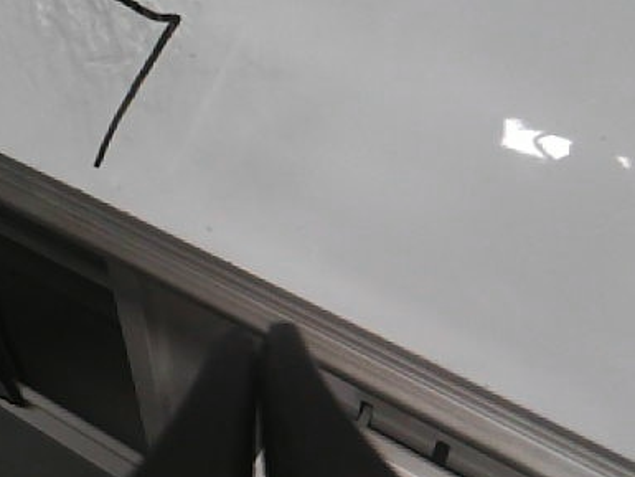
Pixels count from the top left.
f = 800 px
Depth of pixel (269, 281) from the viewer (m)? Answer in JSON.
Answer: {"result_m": 0.301}
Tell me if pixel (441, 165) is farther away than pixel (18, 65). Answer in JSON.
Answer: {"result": false}
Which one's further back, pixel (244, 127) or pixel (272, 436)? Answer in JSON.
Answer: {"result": "pixel (244, 127)"}
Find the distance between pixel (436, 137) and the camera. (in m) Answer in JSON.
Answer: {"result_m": 0.273}
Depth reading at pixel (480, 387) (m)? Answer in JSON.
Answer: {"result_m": 0.281}
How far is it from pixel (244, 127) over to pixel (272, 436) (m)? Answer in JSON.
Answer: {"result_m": 0.218}
